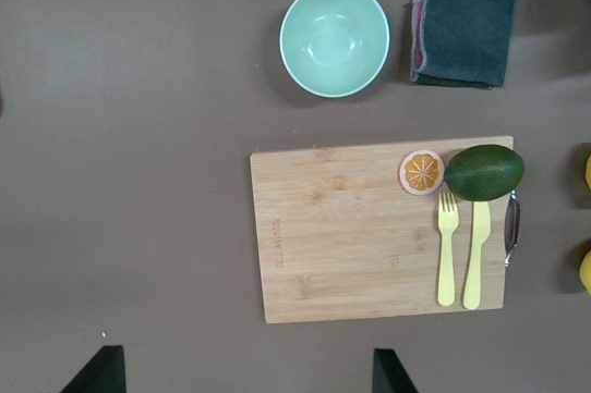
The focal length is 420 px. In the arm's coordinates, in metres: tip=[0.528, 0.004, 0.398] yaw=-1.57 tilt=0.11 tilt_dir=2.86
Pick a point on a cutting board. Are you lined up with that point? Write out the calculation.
Cutting board: at (349, 244)
Going straight down, the gripper lands at: (278, 186)
Error right in the picture ≈ 0.093 m
Error up in the picture ≈ -0.080 m
Picture right, in the arm's axes = (cos(yaw), sin(yaw)) = (cos(-1.57), sin(-1.57)) = (0.001, -1.000)
Picture up, in the arm's axes = (-sin(yaw), cos(yaw)) = (1.000, 0.001)
Move = error right · picture right + error up · picture up = 0.093 · (0.001, -1.000) + (-0.080) · (1.000, 0.001) = (-0.080, -0.093) m
Goal = tip + move = (0.528, 0.004) + (-0.080, -0.093) = (0.448, -0.089) m
Distance to move = √((-0.080)² + (-0.093)²) = 0.123 m
Lined up (within 0.02 m)? 0.123 ≥ 0.02, so no
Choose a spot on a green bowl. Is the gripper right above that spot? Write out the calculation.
Green bowl: at (335, 29)
Going straight down, the gripper lands at: (278, 186)
Error right in the picture ≈ 0.069 m
Error up in the picture ≈ 0.187 m
Picture right, in the arm's axes = (cos(yaw), sin(yaw)) = (cos(-1.57), sin(-1.57)) = (0.001, -1.000)
Picture up, in the arm's axes = (-sin(yaw), cos(yaw)) = (1.000, 0.001)
Move = error right · picture right + error up · picture up = 0.069 · (0.001, -1.000) + 0.187 · (1.000, 0.001) = (0.187, -0.069) m
Goal = tip + move = (0.528, 0.004) + (0.187, -0.069) = (0.715, -0.065) m
Distance to move = √(0.187² + (-0.069)²) = 0.199 m
Lined up (within 0.02 m)? 0.199 ≥ 0.02, so no
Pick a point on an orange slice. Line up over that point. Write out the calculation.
Orange slice: at (422, 168)
Going straight down, the gripper lands at: (278, 186)
Error right in the picture ≈ 0.181 m
Error up in the picture ≈ 0.022 m
Picture right, in the arm's axes = (cos(yaw), sin(yaw)) = (cos(-1.57), sin(-1.57)) = (0.001, -1.000)
Picture up, in the arm's axes = (-sin(yaw), cos(yaw)) = (1.000, 0.001)
Move = error right · picture right + error up · picture up = 0.181 · (0.001, -1.000) + 0.022 · (1.000, 0.001) = (0.022, -0.181) m
Goal = tip + move = (0.528, 0.004) + (0.022, -0.181) = (0.550, -0.177) m
Distance to move = √(0.022² + (-0.181)²) = 0.182 m
Lined up before moving (within 0.02 m)? 0.182 ≥ 0.02, so no
